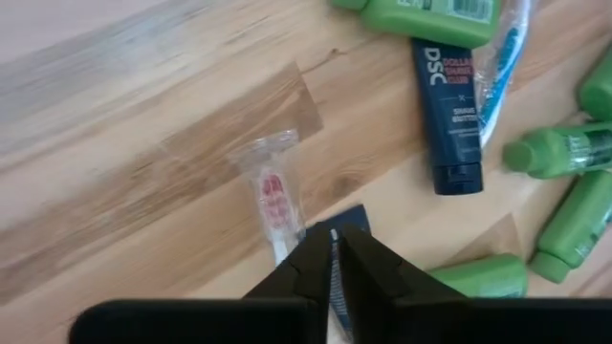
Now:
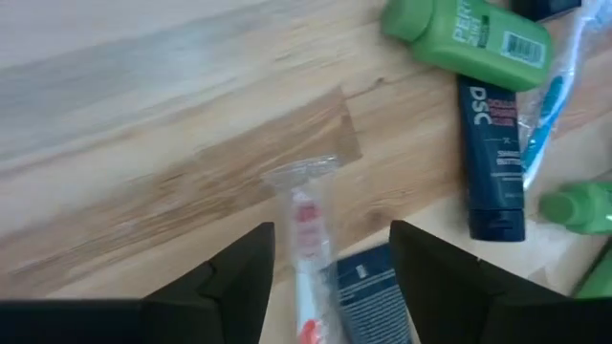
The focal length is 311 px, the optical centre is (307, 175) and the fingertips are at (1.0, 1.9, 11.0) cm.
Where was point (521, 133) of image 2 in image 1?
[478, 88]
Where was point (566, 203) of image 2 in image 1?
[525, 151]
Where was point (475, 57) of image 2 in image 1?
[423, 19]
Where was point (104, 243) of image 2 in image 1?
[86, 234]
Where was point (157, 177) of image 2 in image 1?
[127, 167]
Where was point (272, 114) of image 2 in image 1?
[230, 96]
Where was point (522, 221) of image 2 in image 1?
[480, 173]
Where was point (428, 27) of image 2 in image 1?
out of view
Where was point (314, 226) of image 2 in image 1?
[280, 198]
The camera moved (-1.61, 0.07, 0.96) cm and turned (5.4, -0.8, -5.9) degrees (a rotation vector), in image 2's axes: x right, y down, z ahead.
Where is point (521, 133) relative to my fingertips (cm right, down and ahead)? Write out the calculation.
In image 1: (478, 88)
Lens distortion: small
With the camera's turn undone = (478, 88) rotated by (-5.4, 0.8, 5.9) degrees = (487, 136)
Shift in x = 487 − 521 = -34 px
Pixels from centre = 487 − 307 = 180 px
Depth = (focal length × move right − pixels from centre × move ahead) / shift = (311 × (-1.61) − 180 × 0.96) / (-34) = (-500.71 − 172.8) / (-34) = -673.51 / (-34) = 19.8 cm
Right of the camera ≈ 13.8 cm
Down from the camera ≈ -2.7 cm
Offset = (right, down, depth) − fingertips = (13.8, -2.7, 19.8) − (1.0, 1.9, 11.0) = (12.8, -4.6, 8.8) cm
Between the fingers? no
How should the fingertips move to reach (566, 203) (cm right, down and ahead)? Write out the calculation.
In image 1: (525, 151)
Lens distortion: small
With the camera's turn undone = (525, 151) rotated by (-5.4, 0.8, 5.9) degrees = (531, 203)
Shift in x = 531 − 566 = -35 px
Pixels from centre = 531 − 307 = 224 px
Depth = (focal length × move right − pixels from centre × move ahead) / shift = (311 × (-1.61) − 224 × 0.96) / (-35) = (-500.71 − 215.04) / (-35) = -715.75 / (-35) = 20.4 cm
Right of the camera ≈ 17.2 cm
Down from the camera ≈ 1.9 cm
Offset = (right, down, depth) − fingertips = (17.2, 1.9, 20.4) − (1.0, 1.9, 11.0) = (16.2, 0.0, 9.4) cm
Between the fingers? no
